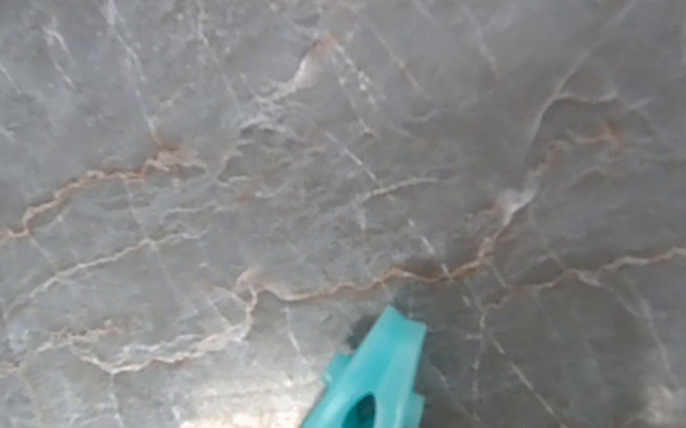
depth to the teal peg at pixel <354, 426> (centimetres) = 8.5
depth reading for the spot at pixel <596, 400> (centimetres) = 7.9
the spot at pixel <426, 257> depth from viewpoint (centimetres) = 8.3
the spot at pixel <311, 188> z distance from camera (centimetres) = 8.6
